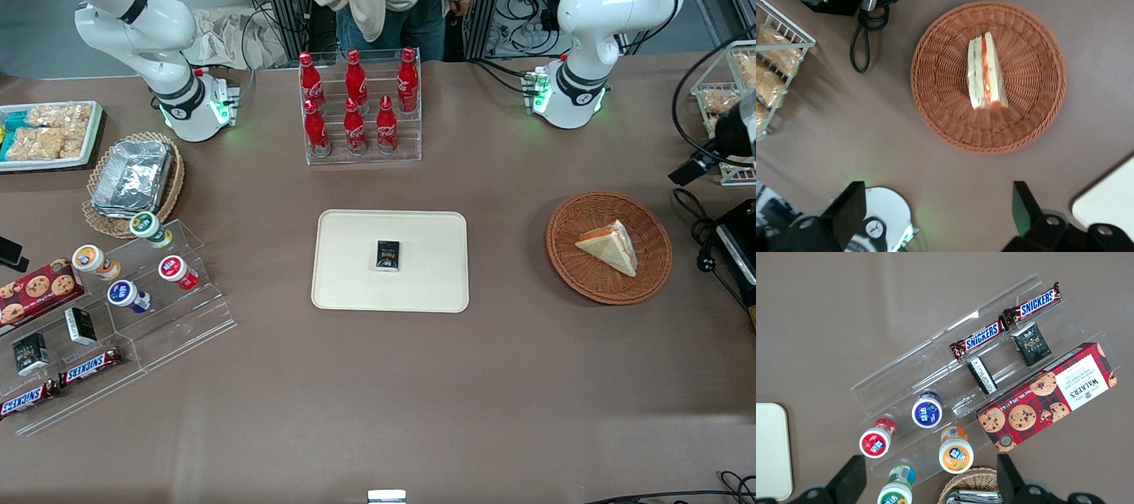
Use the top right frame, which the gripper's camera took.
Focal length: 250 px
the round reddish-brown basket at (1035, 71) lateral position vs fingertips	Right by 6.0 inches
fingertips to the sandwich at (985, 75)	11.3 inches
the round reddish-brown basket at (1035, 71) forward distance from tips along the gripper's pointing direction	13.7 inches
